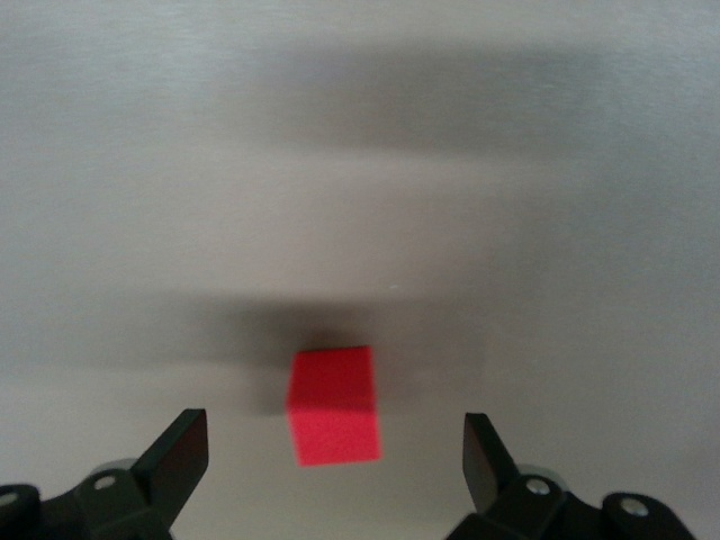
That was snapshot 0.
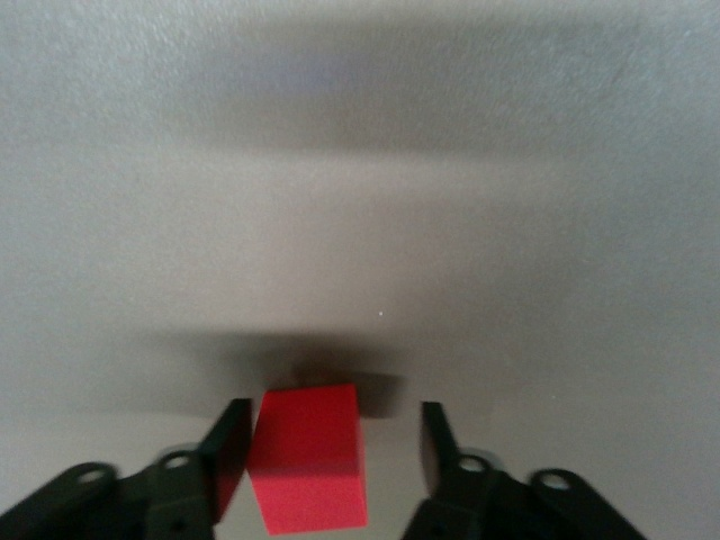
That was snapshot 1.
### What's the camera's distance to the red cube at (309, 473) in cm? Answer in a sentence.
The depth is 12.7 centimetres.

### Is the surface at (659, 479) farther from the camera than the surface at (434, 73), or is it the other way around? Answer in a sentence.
The surface at (659, 479) is more distant.

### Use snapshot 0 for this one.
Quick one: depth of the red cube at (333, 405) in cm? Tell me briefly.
Roughly 16.5 centimetres from the viewpoint.

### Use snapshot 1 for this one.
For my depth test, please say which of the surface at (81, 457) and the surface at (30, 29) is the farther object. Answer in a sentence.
It would be the surface at (81, 457).

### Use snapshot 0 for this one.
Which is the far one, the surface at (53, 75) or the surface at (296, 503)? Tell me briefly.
Farther: the surface at (296, 503)

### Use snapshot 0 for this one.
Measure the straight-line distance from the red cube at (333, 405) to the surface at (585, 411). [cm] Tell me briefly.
roughly 12.8 centimetres

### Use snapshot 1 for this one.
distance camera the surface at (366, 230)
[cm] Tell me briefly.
Close to 13.4 centimetres.

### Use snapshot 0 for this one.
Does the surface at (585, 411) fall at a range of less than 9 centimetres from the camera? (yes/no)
No

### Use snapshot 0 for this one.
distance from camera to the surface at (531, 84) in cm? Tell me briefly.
About 14.8 centimetres.

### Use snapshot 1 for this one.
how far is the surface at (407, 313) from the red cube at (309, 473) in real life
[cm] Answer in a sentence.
They're about 5.8 centimetres apart.

